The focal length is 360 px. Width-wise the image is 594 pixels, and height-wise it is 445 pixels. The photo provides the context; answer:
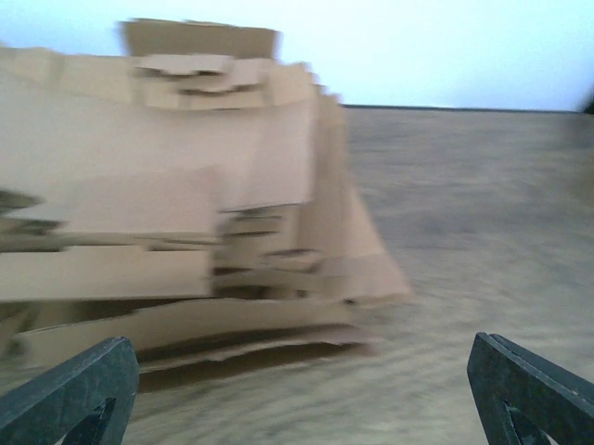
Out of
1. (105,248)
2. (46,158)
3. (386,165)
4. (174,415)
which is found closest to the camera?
(105,248)

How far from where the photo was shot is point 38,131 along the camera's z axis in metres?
0.31

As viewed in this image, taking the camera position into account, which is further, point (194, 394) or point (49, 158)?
point (49, 158)

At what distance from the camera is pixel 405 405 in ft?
0.91

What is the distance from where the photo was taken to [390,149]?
49.5cm

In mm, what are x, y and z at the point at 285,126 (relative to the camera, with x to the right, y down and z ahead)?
(-14, -91, 333)

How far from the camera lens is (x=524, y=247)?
0.42 meters

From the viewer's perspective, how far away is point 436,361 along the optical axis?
307mm

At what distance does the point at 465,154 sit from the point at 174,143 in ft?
1.32

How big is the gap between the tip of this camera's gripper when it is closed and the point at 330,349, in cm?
16.4

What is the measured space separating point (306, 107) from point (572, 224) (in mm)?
373

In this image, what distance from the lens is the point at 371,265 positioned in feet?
1.12

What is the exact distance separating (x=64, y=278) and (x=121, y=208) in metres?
0.05

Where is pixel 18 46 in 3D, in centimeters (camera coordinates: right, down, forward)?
(-32.3, -20.5, 41.1)

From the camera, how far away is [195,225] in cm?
19.9

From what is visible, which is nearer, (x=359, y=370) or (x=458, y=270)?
(x=359, y=370)

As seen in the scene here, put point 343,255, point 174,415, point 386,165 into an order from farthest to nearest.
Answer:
point 386,165, point 343,255, point 174,415

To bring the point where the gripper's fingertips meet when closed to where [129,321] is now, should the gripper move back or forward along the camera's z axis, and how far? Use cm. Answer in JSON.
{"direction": "forward", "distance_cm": 11.6}

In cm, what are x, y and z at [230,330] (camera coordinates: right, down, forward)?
(-4.7, 7.0, 24.4)

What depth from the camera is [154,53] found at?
1.442ft

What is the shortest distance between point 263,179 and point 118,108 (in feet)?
0.68

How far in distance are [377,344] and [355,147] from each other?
0.27 metres

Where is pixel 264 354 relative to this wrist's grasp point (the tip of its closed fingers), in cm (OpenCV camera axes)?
(-2.4, 4.9, 14.0)

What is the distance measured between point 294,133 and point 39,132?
21.8 cm

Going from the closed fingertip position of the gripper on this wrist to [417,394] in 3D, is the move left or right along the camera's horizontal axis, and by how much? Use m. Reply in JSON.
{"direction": "right", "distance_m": 0.092}

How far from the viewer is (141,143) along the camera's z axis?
12.73 inches
